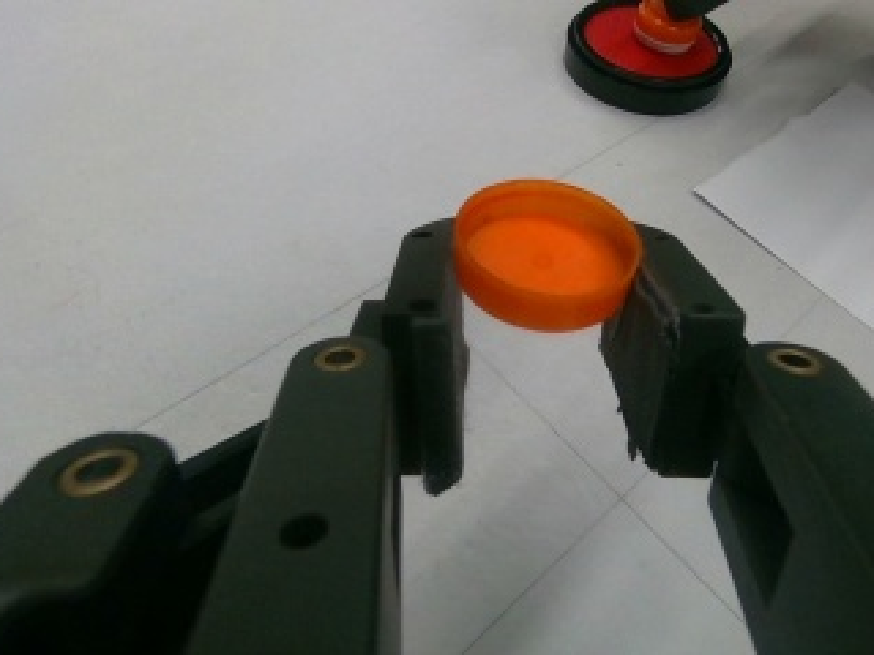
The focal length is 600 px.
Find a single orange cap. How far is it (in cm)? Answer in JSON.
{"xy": [547, 255], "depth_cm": 10.2}
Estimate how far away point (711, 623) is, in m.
0.13
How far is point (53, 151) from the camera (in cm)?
20.0
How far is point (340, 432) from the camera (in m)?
0.06
